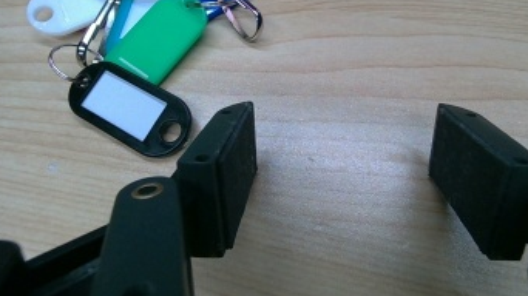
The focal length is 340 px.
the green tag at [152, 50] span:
36 mm.
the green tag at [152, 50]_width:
21 mm.
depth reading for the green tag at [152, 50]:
121 mm.
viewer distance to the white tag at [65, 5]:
130 mm.
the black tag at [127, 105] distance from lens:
112 mm.
